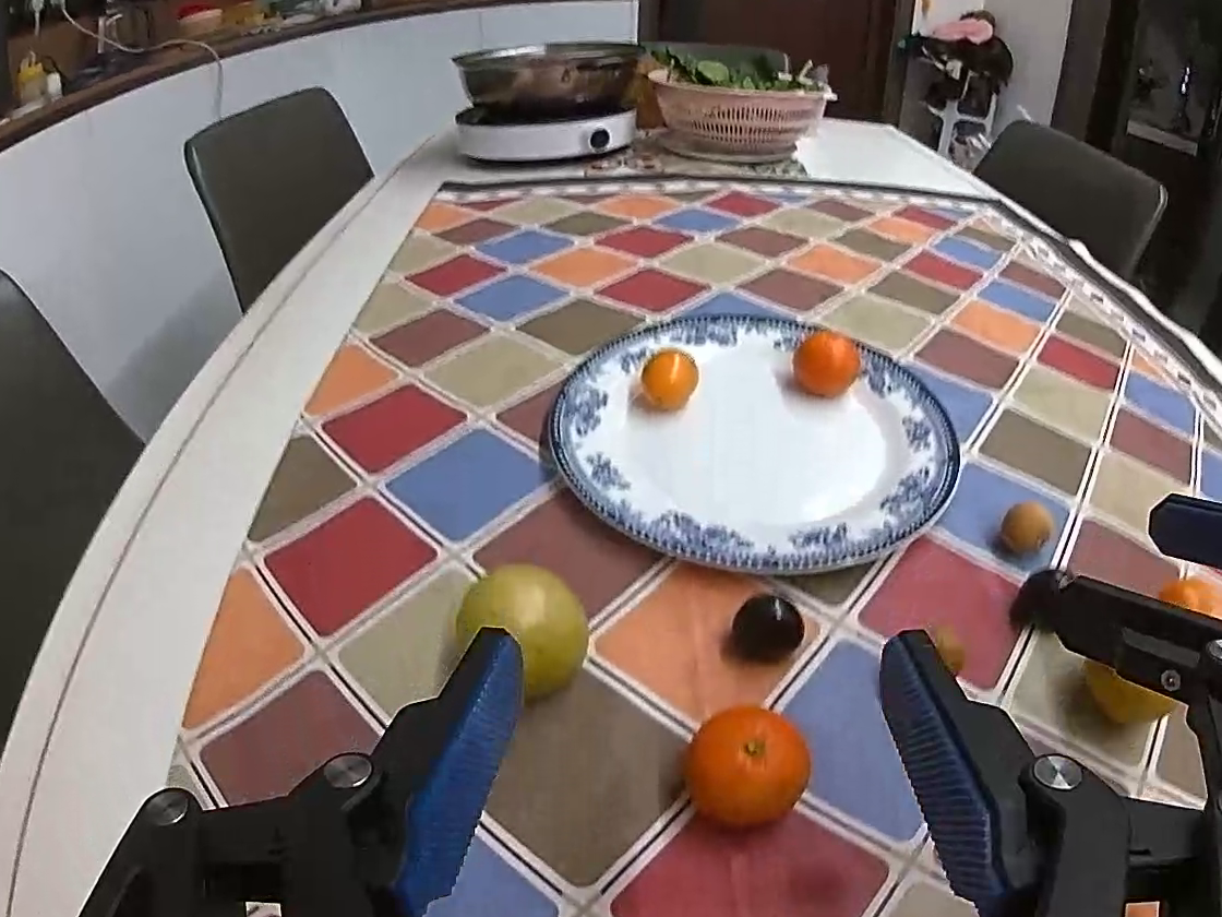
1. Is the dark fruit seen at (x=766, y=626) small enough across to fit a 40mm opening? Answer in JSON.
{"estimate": true}
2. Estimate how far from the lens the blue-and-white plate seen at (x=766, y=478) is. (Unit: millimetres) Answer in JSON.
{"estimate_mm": 334}
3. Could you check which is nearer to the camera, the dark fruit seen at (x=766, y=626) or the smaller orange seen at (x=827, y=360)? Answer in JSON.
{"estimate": "dark fruit"}
